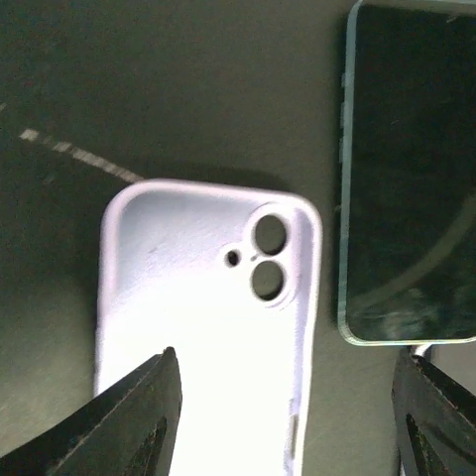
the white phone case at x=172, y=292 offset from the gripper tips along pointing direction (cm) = 4
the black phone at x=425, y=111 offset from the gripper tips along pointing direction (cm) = 11
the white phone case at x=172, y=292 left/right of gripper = left
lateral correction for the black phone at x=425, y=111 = right
